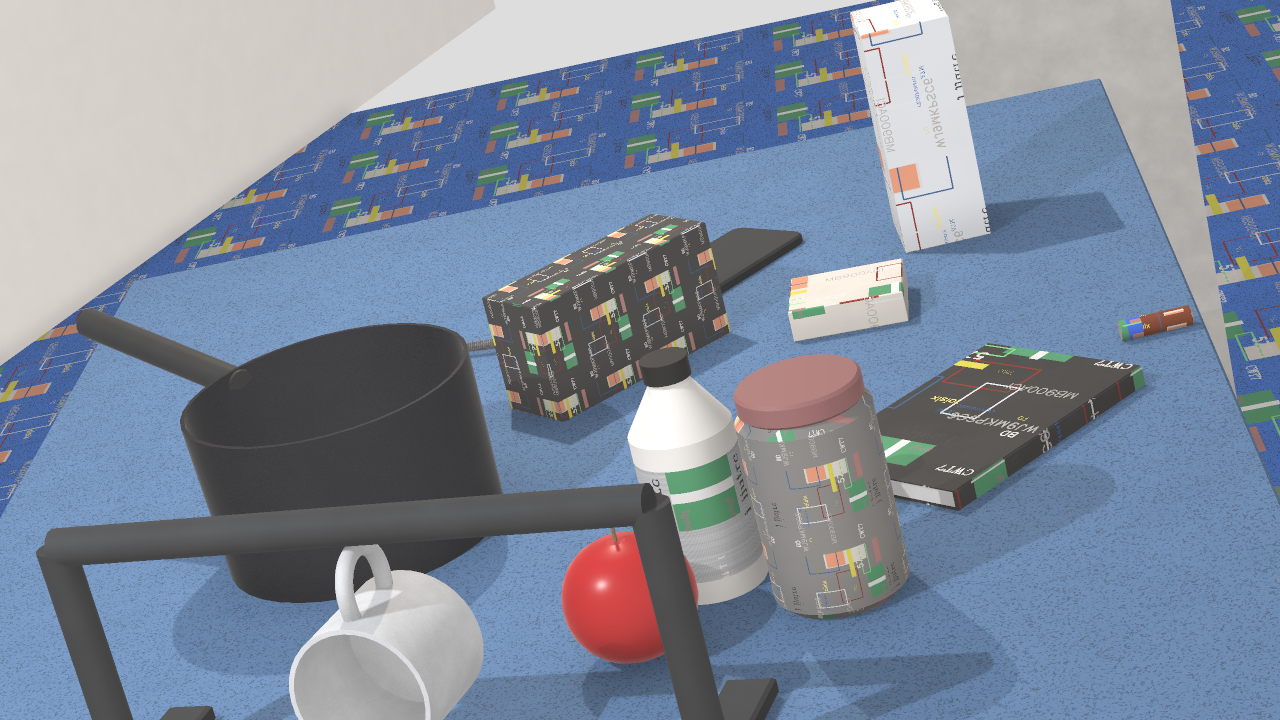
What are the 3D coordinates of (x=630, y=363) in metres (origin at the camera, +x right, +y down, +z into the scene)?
(-0.007, 0.003, 2.122)

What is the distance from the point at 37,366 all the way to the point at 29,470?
3.268 metres

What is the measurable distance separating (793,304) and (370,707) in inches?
24.06

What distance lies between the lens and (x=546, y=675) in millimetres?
1722

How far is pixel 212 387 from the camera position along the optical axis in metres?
1.990

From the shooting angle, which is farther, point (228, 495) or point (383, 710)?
point (228, 495)

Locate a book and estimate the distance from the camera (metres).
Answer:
(993, 419), 1.885 metres

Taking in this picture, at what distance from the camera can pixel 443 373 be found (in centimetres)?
200.8

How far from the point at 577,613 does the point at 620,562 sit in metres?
0.040

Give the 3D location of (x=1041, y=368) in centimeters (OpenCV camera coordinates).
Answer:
(27.1, 0.6, 194.6)

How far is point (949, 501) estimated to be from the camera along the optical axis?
180.7 centimetres

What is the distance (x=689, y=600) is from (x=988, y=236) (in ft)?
2.607

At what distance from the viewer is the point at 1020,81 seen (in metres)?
3.244

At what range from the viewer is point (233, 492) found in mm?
1886

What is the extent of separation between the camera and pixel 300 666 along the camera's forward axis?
1591 mm

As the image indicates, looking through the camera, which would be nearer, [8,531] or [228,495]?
[228,495]

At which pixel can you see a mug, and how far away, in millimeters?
(399, 624), 1576 millimeters

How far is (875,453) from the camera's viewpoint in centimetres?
168.2

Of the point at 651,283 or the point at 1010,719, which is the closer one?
the point at 1010,719
